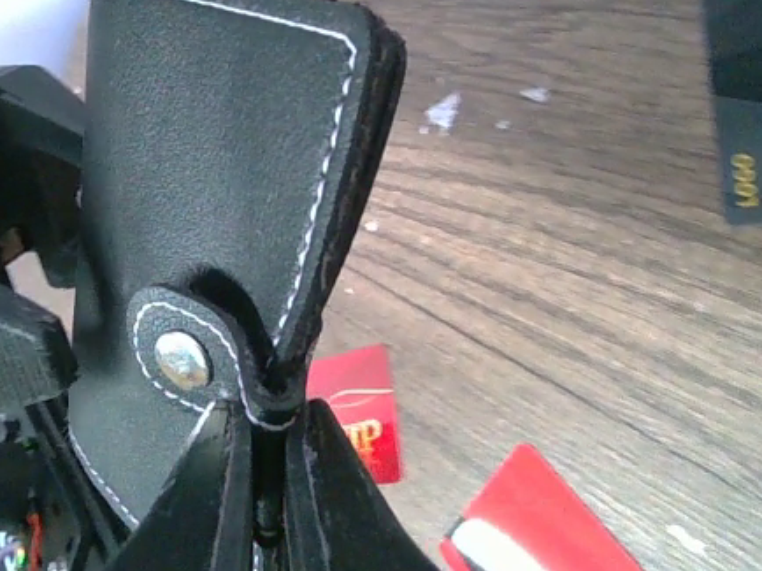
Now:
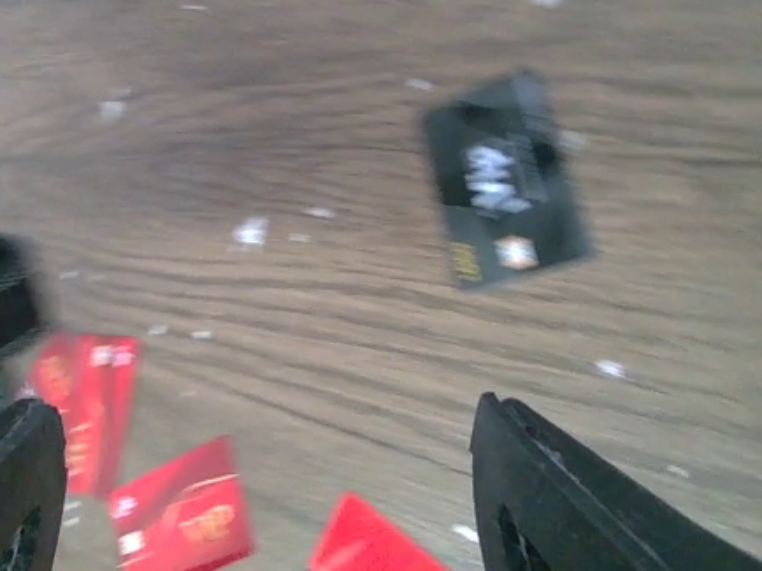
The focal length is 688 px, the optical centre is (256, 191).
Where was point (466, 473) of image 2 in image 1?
[693, 462]
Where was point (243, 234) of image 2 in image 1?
[434, 114]
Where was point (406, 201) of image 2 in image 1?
[662, 87]
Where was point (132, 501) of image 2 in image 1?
hidden
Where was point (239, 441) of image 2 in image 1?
[400, 355]
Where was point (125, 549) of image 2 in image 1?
hidden
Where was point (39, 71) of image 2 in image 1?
out of view
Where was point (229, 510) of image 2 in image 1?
[376, 427]
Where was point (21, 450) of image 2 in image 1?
on the gripper
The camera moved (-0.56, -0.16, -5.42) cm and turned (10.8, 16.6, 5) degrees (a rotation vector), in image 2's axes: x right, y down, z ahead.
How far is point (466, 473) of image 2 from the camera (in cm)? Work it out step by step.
Same point in image 1: (693, 462)
Lens distortion: small
Without the rotation = (693, 462) rotated by (-10.8, -16.6, -5) degrees = (500, 546)
Disparity in y = 546 − 473 = 73 px
Pixels from centre = 546 − 191 = 355 px
Depth = (focal length × move down − pixels from centre × move ahead) ÷ disparity = (688 × (-0.16) − 355 × (-5.42)) ÷ 73 = (-110.08 − (-1924.1)) ÷ 73 = 1814.02 ÷ 73 = 24.8 cm
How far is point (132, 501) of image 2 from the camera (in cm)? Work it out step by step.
Same point in image 1: hidden, so can't triangulate
Depth by eye ≈ 35.2 cm
